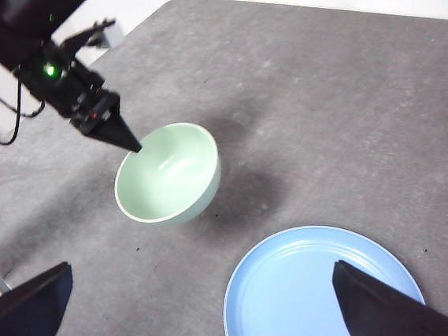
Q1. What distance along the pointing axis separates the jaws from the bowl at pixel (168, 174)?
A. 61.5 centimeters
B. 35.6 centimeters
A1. B. 35.6 centimeters

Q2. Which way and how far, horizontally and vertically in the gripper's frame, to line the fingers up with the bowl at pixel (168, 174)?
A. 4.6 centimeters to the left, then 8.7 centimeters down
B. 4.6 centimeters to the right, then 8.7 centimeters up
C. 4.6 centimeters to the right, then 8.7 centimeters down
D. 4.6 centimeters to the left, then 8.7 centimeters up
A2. A. 4.6 centimeters to the left, then 8.7 centimeters down

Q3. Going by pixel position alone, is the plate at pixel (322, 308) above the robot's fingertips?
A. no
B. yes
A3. A. no

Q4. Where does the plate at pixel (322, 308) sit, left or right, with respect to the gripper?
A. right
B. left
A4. A. right

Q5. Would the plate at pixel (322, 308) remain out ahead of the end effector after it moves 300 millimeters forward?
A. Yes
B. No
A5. B. No

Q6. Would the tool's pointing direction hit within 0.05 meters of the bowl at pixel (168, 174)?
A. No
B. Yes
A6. A. No

